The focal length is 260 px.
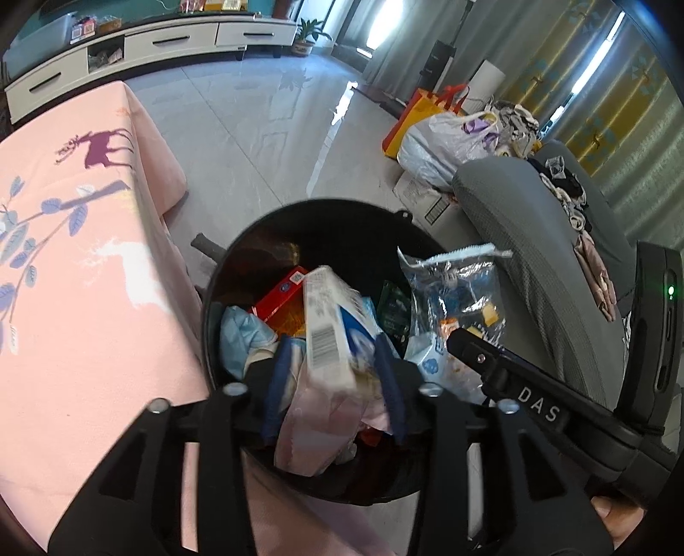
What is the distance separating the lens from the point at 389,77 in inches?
60.98

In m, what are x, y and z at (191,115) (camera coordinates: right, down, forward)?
(-0.592, -0.673, 0.842)

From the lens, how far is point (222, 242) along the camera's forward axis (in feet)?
2.056

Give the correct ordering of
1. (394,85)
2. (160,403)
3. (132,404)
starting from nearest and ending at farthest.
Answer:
(160,403)
(132,404)
(394,85)

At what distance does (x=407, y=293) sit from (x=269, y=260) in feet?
0.448

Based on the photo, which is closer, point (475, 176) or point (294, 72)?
point (475, 176)

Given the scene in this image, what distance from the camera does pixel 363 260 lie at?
10.04 inches

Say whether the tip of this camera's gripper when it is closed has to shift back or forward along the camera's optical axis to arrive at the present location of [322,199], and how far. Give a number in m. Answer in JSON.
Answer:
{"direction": "forward", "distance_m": 0.060}

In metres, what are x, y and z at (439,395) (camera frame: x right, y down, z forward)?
(0.032, 0.035, 0.067)

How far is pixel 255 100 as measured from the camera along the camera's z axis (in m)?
1.035

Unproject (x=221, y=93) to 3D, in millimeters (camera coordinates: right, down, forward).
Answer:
(-548, -900, 991)

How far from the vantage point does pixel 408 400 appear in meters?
0.069

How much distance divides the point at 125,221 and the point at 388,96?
6.506 ft

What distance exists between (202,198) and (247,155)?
0.828 feet

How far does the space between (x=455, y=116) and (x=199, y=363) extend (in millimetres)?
903

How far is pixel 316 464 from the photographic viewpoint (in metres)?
0.100

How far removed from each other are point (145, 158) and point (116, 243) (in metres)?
0.380

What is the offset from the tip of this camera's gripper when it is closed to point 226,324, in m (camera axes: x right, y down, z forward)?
(-0.076, 0.001, 0.048)

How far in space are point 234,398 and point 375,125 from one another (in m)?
1.492

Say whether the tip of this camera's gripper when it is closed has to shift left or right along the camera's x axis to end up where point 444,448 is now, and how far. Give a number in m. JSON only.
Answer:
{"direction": "right", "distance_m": 0.026}

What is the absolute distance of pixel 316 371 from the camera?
101mm

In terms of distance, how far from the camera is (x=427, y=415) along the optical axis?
0.205ft

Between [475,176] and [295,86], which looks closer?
[475,176]

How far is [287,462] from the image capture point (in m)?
0.099

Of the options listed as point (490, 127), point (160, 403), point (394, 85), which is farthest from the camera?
point (394, 85)

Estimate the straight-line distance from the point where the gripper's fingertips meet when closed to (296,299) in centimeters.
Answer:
13.5

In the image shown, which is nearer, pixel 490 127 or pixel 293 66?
pixel 490 127
